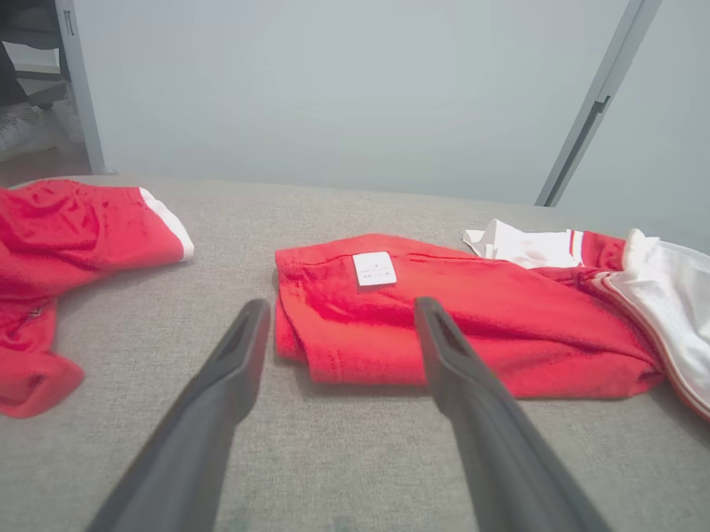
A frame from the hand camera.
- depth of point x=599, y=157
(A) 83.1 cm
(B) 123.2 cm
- (A)
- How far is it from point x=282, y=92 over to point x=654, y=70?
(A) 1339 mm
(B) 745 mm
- (B)
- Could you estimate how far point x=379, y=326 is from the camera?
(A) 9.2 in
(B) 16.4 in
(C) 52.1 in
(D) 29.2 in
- (A)
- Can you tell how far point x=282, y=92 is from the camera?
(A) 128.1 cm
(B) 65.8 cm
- (B)
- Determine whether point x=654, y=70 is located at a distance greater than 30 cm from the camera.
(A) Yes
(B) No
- (A)
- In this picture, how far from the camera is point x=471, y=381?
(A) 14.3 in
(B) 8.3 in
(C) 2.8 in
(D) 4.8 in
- (C)
